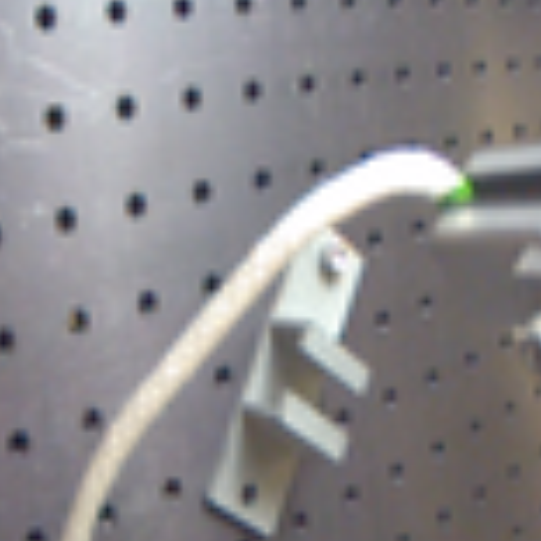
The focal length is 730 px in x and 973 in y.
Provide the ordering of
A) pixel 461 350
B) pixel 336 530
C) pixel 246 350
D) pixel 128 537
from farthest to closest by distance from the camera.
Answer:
pixel 461 350 > pixel 336 530 > pixel 246 350 > pixel 128 537

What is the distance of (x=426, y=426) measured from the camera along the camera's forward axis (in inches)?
12.06

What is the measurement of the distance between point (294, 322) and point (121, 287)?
0.058 m

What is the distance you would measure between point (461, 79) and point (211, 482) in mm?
173

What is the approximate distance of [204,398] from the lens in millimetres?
250

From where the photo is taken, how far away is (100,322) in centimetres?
23.0

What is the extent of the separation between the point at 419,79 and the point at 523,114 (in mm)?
72

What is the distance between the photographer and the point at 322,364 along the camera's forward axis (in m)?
0.242

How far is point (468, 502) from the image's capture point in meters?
0.322

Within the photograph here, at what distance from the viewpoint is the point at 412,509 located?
30.3 cm

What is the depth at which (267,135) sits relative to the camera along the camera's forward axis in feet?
0.860

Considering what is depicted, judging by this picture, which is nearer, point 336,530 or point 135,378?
point 135,378

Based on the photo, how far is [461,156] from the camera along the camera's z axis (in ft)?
1.035

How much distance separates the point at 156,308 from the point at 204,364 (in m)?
0.023

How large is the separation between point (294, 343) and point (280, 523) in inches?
2.11

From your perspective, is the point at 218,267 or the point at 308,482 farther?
the point at 308,482

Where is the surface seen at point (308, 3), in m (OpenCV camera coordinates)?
(0.014, -0.077, 0.271)

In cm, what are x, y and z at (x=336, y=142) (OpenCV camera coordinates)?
(2.5, -3.7, 27.8)

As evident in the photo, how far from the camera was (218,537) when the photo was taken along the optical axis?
25.4cm

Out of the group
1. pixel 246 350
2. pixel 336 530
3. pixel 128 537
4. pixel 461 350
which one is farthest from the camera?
pixel 461 350

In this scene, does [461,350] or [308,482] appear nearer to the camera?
[308,482]

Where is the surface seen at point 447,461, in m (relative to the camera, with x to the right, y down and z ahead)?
(0.078, 0.064, 0.314)

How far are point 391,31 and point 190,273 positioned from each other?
0.118 meters
